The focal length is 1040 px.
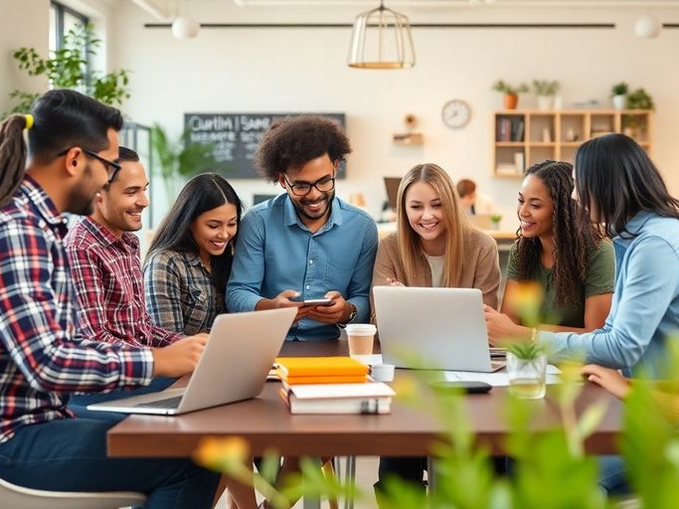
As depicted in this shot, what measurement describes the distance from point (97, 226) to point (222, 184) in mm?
637

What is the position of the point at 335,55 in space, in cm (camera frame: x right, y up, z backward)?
(-4, 203, -1062)

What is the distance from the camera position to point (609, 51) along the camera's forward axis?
34.7 ft

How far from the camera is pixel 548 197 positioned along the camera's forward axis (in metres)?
3.03

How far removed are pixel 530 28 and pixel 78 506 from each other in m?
9.33

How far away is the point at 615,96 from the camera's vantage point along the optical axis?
34.2 feet

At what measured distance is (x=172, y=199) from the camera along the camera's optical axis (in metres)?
10.5

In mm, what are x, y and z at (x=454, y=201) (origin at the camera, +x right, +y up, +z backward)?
(352, 162, -3178)

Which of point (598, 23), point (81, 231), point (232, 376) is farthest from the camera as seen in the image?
point (598, 23)

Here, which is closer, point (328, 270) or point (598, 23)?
point (328, 270)

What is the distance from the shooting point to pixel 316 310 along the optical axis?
302 cm

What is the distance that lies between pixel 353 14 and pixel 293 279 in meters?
7.69

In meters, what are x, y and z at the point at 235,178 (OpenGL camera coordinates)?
(-1.07, 0.78, -10.75)

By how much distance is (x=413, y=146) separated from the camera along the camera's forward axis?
1074cm

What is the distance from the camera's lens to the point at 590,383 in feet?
7.32

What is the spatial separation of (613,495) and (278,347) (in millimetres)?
747

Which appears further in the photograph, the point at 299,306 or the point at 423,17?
the point at 423,17

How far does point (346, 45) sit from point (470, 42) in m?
1.27

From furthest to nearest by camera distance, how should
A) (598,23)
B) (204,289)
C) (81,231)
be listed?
(598,23) → (204,289) → (81,231)

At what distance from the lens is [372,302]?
3.34 metres

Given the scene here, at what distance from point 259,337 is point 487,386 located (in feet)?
1.59

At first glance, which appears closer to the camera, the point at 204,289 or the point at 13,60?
the point at 204,289

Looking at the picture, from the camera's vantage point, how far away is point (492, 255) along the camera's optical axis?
320 cm
